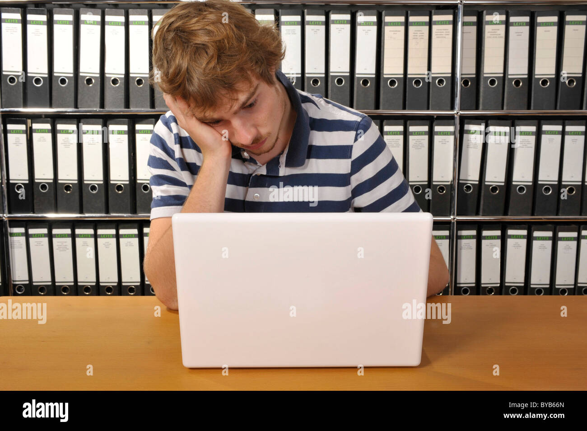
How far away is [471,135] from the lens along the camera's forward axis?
1.81 meters

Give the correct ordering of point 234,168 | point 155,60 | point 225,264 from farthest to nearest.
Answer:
point 234,168
point 155,60
point 225,264

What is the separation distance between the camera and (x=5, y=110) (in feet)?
5.71

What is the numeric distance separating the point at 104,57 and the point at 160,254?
108 cm

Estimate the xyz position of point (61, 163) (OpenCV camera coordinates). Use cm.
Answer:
(-86, -19, 178)

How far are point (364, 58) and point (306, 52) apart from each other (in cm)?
21

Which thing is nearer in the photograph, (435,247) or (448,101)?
(435,247)

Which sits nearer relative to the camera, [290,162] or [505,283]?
[290,162]

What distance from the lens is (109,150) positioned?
179 centimetres

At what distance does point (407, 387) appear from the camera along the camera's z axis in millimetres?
613

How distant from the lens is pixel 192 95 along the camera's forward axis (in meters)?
0.93

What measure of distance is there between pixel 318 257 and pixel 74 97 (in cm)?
151

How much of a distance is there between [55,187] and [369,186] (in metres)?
1.26

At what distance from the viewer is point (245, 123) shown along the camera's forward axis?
97 cm

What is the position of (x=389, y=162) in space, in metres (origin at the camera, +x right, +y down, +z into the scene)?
(0.23, -0.13, 1.16)

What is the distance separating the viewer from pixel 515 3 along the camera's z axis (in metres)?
1.77

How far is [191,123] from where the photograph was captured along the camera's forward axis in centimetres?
103

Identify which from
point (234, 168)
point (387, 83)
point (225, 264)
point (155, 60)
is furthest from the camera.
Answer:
point (387, 83)

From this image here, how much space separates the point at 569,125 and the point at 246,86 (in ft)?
4.55

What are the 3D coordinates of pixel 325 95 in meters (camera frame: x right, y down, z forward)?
(0.12, -0.44, 1.77)

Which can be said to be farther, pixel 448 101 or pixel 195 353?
pixel 448 101

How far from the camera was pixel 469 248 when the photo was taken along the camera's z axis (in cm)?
189
